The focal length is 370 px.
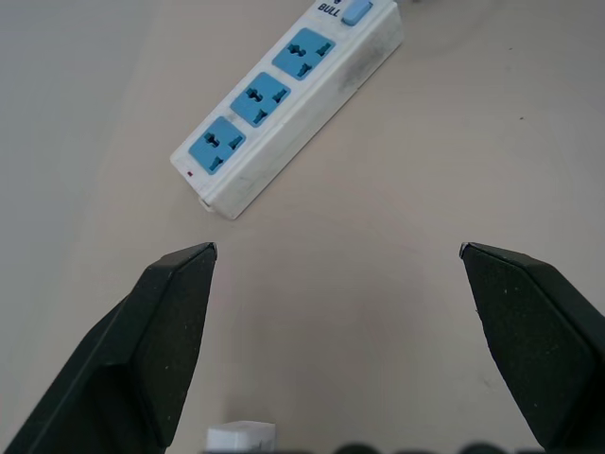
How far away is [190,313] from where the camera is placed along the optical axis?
3.24 inches

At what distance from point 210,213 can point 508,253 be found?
0.667ft

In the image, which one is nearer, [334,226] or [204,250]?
[204,250]

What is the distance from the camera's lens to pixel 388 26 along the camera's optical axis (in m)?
0.228

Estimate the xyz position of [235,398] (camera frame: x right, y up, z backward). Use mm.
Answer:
(-35, -91, -197)

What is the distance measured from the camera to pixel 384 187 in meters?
0.217

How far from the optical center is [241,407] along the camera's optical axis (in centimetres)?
19.6

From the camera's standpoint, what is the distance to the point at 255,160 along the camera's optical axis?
228 millimetres

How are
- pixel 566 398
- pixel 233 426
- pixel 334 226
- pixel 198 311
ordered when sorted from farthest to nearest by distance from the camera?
pixel 334 226 → pixel 233 426 → pixel 198 311 → pixel 566 398

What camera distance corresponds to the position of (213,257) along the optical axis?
0.100m

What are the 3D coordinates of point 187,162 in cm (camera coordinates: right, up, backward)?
(-7.4, 4.3, -24.2)

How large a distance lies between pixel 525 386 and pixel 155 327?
2.90 inches

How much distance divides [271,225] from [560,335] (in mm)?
183

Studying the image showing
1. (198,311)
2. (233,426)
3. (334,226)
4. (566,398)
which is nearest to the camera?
(566,398)

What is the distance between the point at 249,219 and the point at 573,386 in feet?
0.657

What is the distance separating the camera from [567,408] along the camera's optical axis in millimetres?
63

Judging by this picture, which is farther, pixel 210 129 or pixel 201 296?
pixel 210 129

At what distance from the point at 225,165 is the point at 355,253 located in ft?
0.312

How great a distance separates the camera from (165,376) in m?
0.069

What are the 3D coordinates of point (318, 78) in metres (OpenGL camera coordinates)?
(0.010, 0.090, -0.224)

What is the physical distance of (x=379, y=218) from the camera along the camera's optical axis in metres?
0.210

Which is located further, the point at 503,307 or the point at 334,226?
the point at 334,226

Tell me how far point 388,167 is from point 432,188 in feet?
0.095
